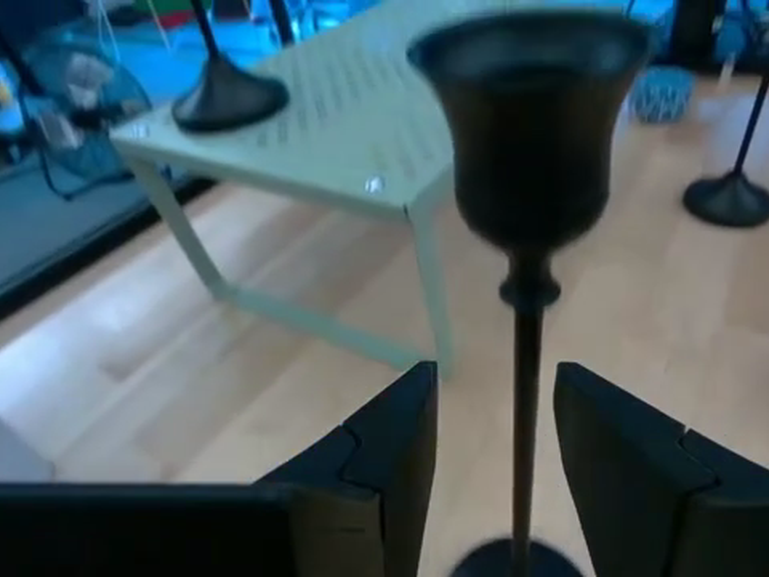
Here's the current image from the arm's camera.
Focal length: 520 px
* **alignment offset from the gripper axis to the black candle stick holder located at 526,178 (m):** right 0.001; up 0.045
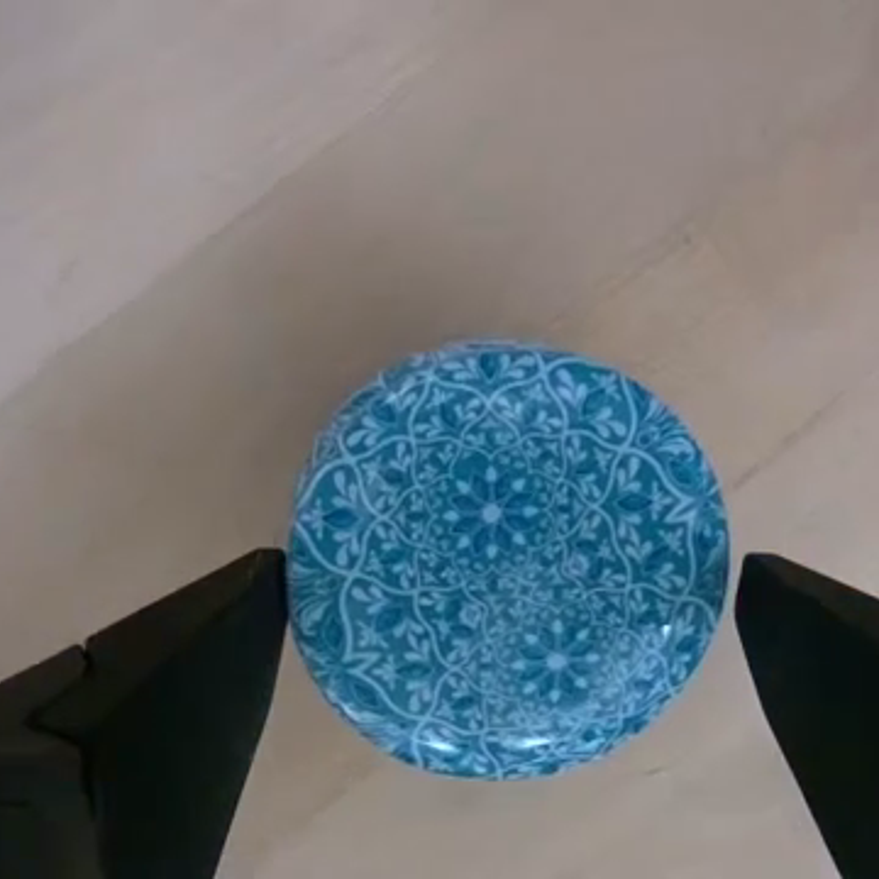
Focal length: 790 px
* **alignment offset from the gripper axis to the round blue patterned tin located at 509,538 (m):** left 0.000; up 0.007
